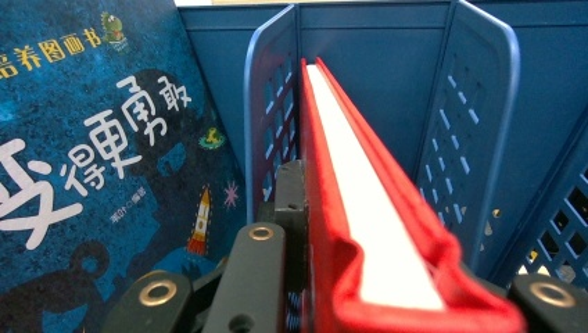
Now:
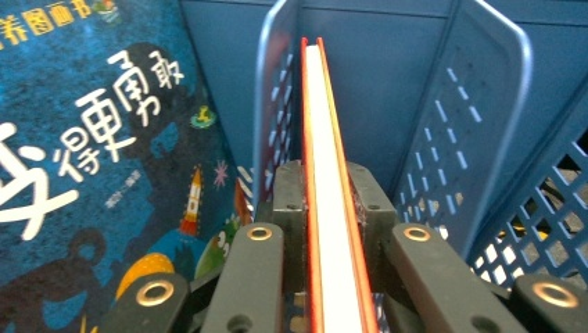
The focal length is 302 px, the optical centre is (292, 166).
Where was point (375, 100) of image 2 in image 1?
[379, 114]
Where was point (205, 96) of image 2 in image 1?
[214, 119]
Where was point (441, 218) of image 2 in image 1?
[450, 230]
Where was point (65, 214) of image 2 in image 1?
[69, 226]
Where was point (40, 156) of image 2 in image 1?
[47, 170]
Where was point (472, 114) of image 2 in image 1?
[471, 117]
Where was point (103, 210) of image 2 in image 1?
[107, 224]
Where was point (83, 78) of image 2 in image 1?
[92, 100]
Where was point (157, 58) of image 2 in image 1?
[165, 83]
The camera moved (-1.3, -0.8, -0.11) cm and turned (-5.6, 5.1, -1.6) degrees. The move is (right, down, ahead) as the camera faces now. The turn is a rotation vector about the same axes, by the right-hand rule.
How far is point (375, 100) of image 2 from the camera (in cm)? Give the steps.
In image 1: (379, 114)
Lens distortion: small
Without the rotation = (379, 114) rotated by (5.6, -5.1, 1.6) degrees = (354, 87)
Shift in x = 354 − 375 = -21 px
Pixels from centre = 354 − 292 = 62 px
Depth = (focal length × move right − pixels from centre × move ahead) ÷ shift = (302 × (-1.3) − 62 × (-0.11)) ÷ (-21) = (-392.6 − (-6.82)) ÷ (-21) = -385.78 ÷ (-21) = 18.4 cm
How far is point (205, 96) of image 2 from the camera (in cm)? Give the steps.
In image 1: (214, 119)
Lens distortion: small
Without the rotation = (214, 119) rotated by (5.6, -5.1, 1.6) degrees = (184, 84)
Shift in x = 184 − 205 = -21 px
Pixels from centre = 184 − 292 = -108 px
Depth = (focal length × move right − pixels from centre × move ahead) ÷ shift = (302 × (-1.3) − (-108) × (-0.11)) ÷ (-21) = (-392.6 − 11.88) ÷ (-21) = -404.48 ÷ (-21) = 19.3 cm
